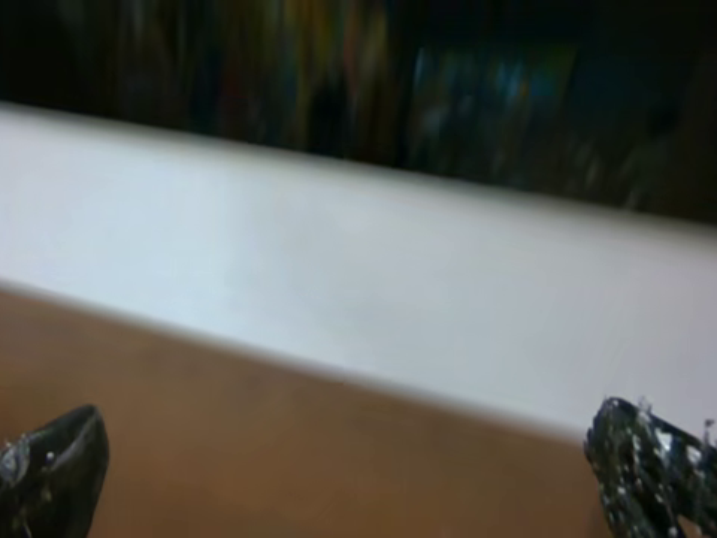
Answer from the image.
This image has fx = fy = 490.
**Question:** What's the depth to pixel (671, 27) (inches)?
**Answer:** 28.1 in

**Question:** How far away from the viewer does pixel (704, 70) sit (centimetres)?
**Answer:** 72.2 cm

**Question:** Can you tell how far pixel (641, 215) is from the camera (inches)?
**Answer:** 30.7 in

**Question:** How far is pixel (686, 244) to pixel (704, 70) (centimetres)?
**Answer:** 25.4 cm

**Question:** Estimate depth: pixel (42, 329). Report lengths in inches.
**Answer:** 35.4 in

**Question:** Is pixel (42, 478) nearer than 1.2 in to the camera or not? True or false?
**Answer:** false

